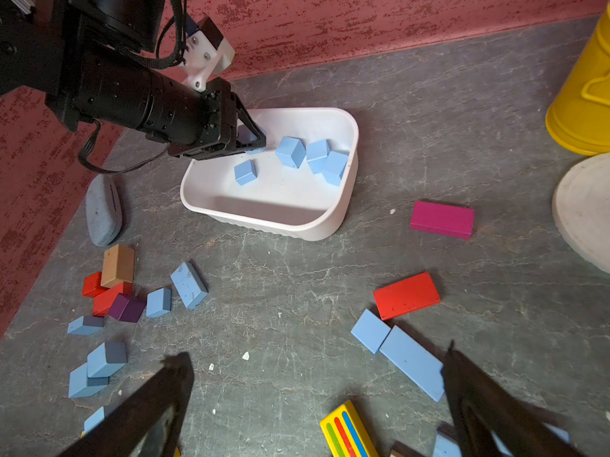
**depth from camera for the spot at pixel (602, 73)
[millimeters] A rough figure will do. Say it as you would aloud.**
two hundred seven millimetres

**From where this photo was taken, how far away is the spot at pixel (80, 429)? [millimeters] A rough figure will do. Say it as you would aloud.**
three hundred fifty-four millimetres

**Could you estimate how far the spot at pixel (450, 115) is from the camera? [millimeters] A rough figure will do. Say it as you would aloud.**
three hundred thirty-six millimetres

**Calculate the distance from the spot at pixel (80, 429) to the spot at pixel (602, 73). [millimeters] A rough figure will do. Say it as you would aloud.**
six hundred seventy-eight millimetres

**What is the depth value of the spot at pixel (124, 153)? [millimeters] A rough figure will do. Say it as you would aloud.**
five hundred ninety-nine millimetres

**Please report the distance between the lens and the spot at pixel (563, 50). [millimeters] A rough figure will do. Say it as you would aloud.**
three hundred fourteen millimetres

